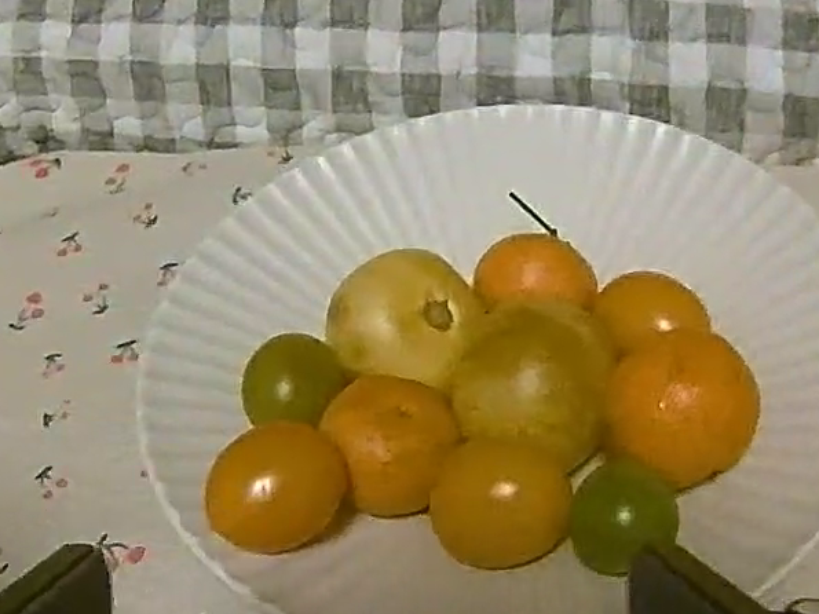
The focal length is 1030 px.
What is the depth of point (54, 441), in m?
0.340
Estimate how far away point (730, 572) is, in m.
0.225
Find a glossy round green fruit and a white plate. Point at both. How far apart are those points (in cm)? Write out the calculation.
Glossy round green fruit: at (625, 507), depth ~ 23.0 cm
White plate: at (633, 190), depth ~ 33.1 cm
Offset in the image plane ~ 9.1 cm
Depth offset = 33.1 - 23.0 = 10.1 cm
Straight-line distance = sqrt(offset in the image plane**2 + depth offset**2) = sqrt(9.1**2 + 10.1**2) = 13.6 cm
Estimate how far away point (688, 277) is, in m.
0.311
